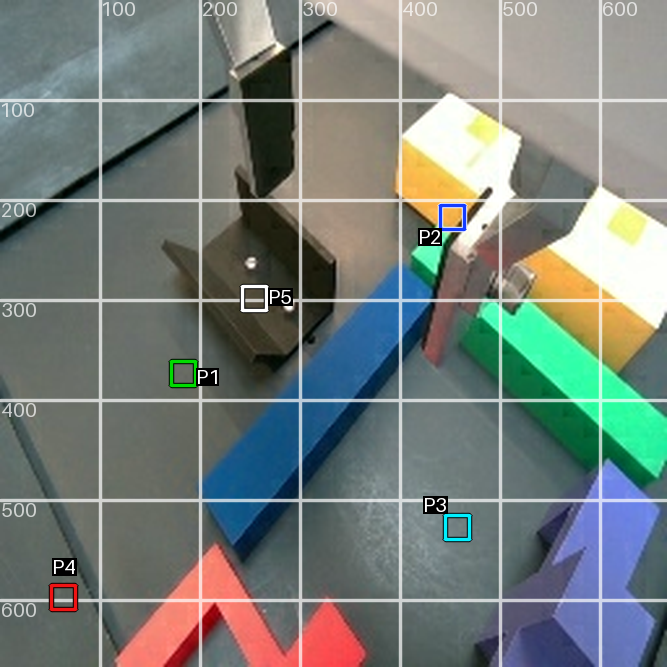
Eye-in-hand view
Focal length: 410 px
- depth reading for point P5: 34.9 cm
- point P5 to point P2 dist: 18.7 cm
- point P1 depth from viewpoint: 32.4 cm
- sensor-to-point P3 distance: 27.6 cm
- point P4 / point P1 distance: 13.3 cm
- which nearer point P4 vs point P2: point P4
